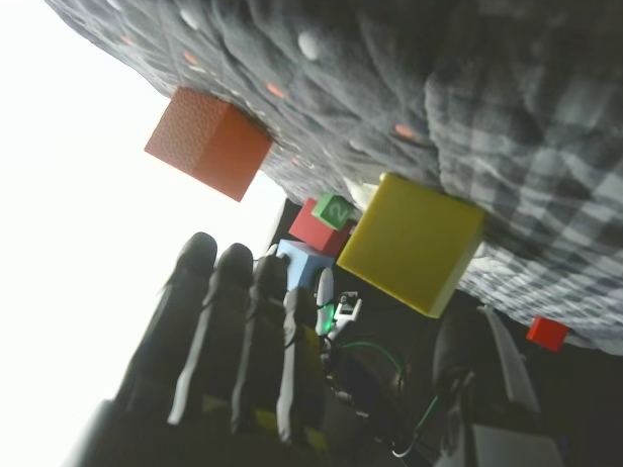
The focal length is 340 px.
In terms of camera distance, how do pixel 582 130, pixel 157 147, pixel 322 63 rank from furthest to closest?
pixel 157 147 > pixel 322 63 > pixel 582 130

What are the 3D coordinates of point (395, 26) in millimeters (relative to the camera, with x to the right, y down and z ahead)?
(21, -51, 85)

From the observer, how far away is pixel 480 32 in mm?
77

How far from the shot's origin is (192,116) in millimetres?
215

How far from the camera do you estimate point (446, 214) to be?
149mm

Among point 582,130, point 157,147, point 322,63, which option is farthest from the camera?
point 157,147

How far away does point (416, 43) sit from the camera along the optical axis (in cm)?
8.3

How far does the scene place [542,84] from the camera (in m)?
0.07

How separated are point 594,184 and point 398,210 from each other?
3.21 inches

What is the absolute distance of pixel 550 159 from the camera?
0.08 metres

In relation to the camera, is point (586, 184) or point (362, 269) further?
point (362, 269)

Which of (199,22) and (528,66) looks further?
(199,22)

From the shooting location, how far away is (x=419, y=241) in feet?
0.50

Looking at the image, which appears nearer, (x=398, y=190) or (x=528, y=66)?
(x=528, y=66)

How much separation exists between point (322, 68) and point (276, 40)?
1.7 centimetres

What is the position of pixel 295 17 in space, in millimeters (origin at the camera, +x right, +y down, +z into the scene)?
(-4, -61, 98)

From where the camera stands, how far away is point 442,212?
15.0 centimetres

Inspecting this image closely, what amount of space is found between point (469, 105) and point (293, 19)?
5.5cm

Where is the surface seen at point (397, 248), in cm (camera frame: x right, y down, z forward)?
(4.0, 0.7, 15.4)

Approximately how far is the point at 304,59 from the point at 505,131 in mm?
63

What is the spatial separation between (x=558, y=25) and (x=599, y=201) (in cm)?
4.6

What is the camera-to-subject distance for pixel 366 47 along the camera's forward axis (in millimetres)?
91

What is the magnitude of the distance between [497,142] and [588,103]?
0.069 ft
